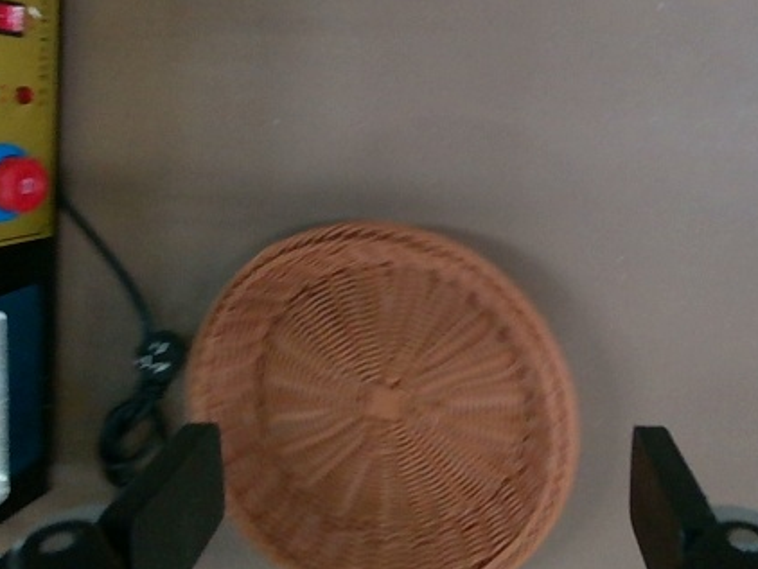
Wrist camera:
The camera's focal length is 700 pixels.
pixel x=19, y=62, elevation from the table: 0.06 m
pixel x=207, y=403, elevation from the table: 0.05 m
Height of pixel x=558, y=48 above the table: 0.00 m
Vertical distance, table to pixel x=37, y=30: 0.04 m
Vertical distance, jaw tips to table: 0.36 m
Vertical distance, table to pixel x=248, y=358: 0.02 m
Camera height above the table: 0.52 m
